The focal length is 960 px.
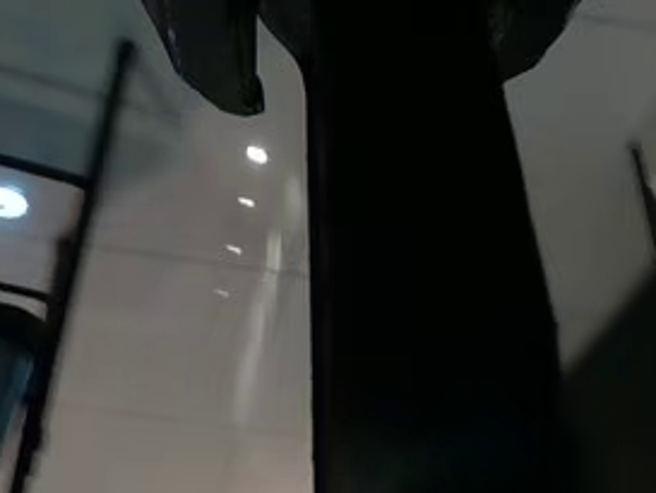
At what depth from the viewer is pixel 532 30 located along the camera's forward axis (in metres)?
0.088

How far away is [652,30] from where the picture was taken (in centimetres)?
91.0

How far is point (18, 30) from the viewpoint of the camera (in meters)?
0.909

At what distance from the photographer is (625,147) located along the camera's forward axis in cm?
103.6

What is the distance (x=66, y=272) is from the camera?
0.848 meters

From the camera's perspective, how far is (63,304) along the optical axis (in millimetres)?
838
